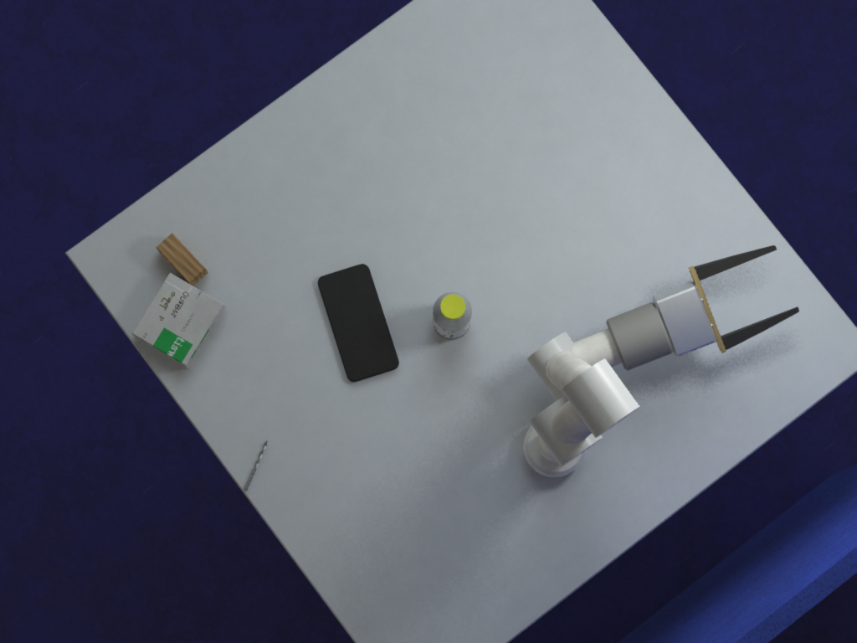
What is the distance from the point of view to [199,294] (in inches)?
91.29

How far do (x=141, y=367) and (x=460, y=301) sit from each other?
91.6 cm

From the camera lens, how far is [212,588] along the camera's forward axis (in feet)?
9.640

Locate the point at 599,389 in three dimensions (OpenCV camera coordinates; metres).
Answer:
(0.181, 0.072, 1.960)

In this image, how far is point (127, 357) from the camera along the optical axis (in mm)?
3000

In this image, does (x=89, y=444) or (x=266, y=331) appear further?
(x=89, y=444)

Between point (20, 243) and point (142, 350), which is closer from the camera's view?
point (142, 350)

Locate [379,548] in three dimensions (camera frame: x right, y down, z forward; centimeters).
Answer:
(-6.1, 28.1, 229.4)

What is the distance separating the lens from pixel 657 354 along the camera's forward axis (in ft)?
7.304

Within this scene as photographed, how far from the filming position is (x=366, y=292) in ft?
7.677

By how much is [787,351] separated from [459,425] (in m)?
0.425

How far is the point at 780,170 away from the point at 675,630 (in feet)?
3.087

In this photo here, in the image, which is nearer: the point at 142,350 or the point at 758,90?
the point at 142,350

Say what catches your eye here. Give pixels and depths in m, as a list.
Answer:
- box (178,320): 2.313 m
- bottle (452,316): 2.235 m

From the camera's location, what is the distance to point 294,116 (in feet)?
7.829

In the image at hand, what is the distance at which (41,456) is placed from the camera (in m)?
2.972

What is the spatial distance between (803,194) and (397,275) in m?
0.968

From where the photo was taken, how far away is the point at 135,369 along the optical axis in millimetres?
2996
